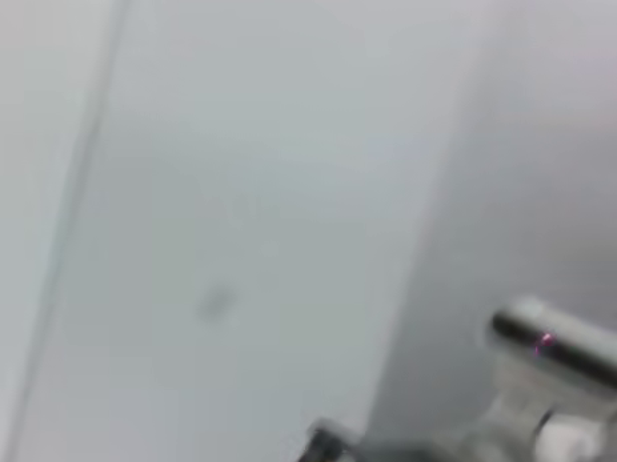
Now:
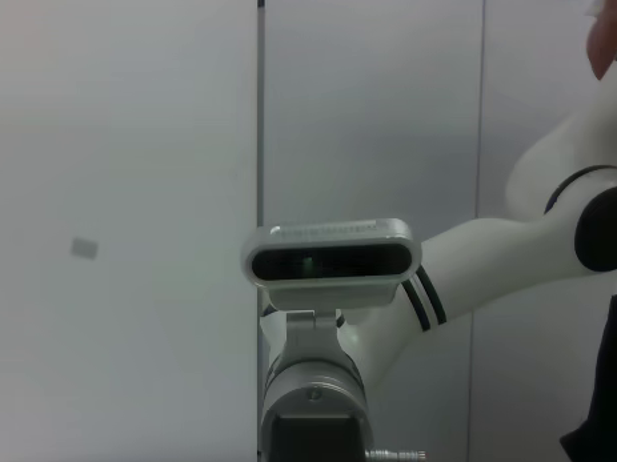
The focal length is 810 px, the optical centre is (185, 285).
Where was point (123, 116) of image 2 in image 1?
[302, 160]
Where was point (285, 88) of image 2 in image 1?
[479, 173]
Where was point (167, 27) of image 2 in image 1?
[374, 82]
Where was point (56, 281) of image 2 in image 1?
[190, 303]
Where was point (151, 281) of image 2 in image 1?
[283, 329]
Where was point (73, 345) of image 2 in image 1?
[189, 369]
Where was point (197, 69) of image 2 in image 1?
[393, 132]
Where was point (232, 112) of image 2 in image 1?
[416, 184]
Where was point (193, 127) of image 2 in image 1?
[371, 189]
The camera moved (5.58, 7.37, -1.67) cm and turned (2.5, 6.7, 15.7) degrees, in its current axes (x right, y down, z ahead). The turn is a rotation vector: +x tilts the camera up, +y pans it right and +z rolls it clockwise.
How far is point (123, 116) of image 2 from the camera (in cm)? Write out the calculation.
In image 1: (302, 160)
Lens distortion: small
Corrected for the turn = (302, 160) rotated by (-2.5, -6.7, -15.7) degrees = (174, 183)
Shift in y = 183 - 116 = 67 px
Pixels from centre = 183 - 285 = -102 px
Depth = (focal length · move down - pixels from centre · move ahead) / shift = (810 · 7.37 - (-102) · (-1.67)) / 67 = (5969.7 - 170.34) / 67 = 5799.36 / 67 = 86.6 cm
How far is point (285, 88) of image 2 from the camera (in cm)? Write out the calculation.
In image 1: (479, 173)
Lens distortion: small
Corrected for the turn = (479, 173) rotated by (-2.5, -6.7, -15.7) degrees = (341, 152)
Shift in y = 152 - 88 = 64 px
Pixels from centre = 152 - 285 = -133 px
Depth = (focal length · move down - pixels from centre · move ahead) / shift = (810 · 7.37 - (-133) · (-1.67)) / 64 = (5969.7 - 222.11) / 64 = 5747.59 / 64 = 89.8 cm
